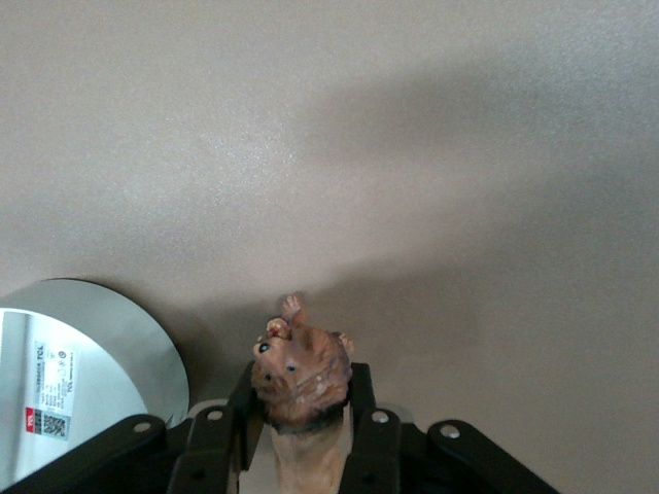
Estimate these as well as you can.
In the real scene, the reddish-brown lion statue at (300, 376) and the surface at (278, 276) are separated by 7.6 centimeters, point to point.
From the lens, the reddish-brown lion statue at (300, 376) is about 12.1 centimeters away.
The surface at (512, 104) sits 16.3 centimeters from the camera.
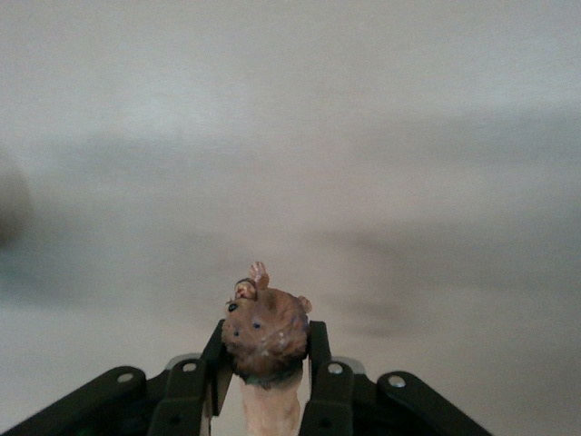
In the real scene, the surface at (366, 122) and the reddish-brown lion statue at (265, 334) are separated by 17.2 centimeters, point to point.
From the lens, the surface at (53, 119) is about 27.5 centimeters away.
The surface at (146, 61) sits 25.2 centimeters from the camera.
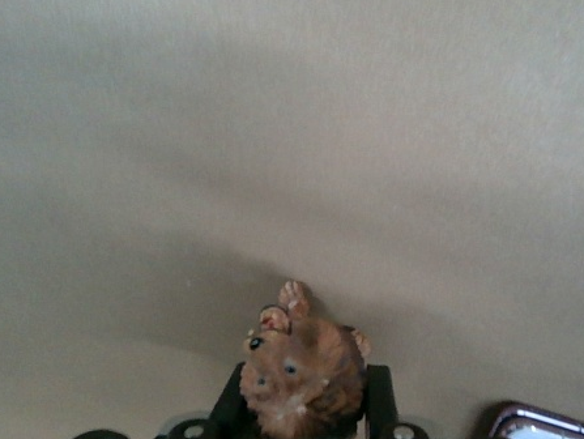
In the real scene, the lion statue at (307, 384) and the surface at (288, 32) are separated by 11.1 centimeters, point to point.
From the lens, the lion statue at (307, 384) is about 12.2 centimeters away.
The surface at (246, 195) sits 18.2 centimeters from the camera.
